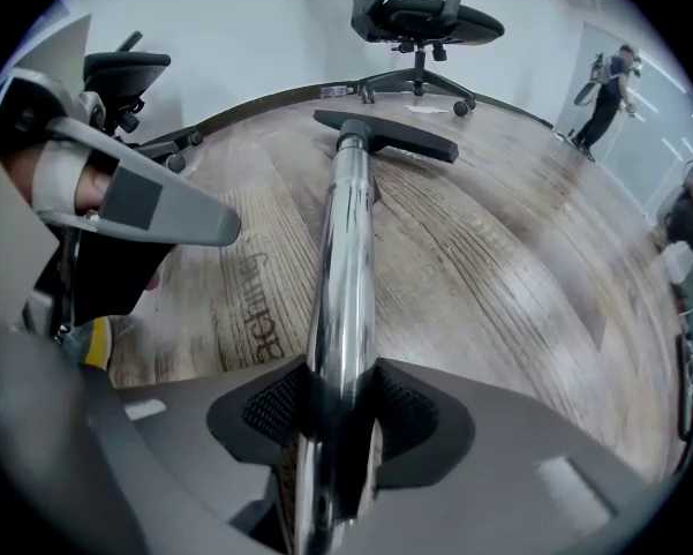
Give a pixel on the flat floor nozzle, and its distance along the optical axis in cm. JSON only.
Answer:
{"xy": [383, 136], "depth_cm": 19.7}

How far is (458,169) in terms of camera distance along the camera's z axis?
0.23 meters

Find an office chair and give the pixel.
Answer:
[422,31]

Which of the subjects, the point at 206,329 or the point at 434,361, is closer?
the point at 434,361

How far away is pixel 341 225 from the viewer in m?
0.12

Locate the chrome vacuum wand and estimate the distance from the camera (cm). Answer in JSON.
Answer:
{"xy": [344, 272], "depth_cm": 10.8}

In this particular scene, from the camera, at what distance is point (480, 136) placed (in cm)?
34.4

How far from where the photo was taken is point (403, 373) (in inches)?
3.30

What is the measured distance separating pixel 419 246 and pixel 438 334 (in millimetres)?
80

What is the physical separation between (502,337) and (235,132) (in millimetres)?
955

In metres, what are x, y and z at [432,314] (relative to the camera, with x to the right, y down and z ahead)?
(0.066, 0.028, 0.125)

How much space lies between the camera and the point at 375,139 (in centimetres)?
20.6

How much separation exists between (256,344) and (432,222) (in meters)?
0.20

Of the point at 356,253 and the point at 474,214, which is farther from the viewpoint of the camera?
the point at 474,214

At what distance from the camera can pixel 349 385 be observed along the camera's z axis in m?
0.09

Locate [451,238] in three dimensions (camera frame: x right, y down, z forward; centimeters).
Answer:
(10.5, -3.9, 15.8)

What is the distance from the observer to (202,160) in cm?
38.4

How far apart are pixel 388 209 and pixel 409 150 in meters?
0.11

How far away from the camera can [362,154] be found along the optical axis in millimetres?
143
